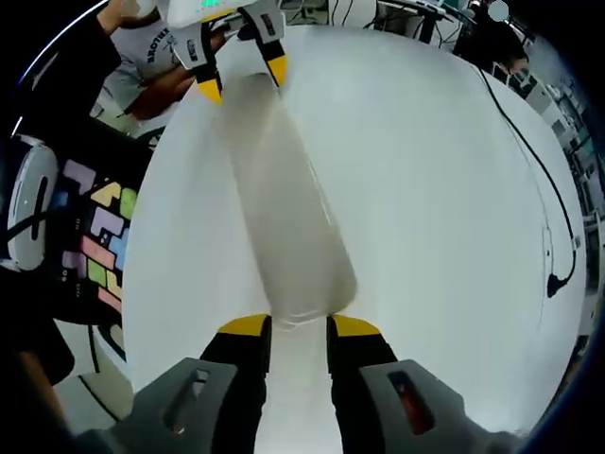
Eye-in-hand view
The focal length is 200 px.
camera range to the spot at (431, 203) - 6 inches
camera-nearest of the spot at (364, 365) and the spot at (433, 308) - the spot at (364, 365)
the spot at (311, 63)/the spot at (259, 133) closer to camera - the spot at (259, 133)
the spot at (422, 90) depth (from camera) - 8 inches
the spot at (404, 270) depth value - 6 inches
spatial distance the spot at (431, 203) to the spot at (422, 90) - 7 inches
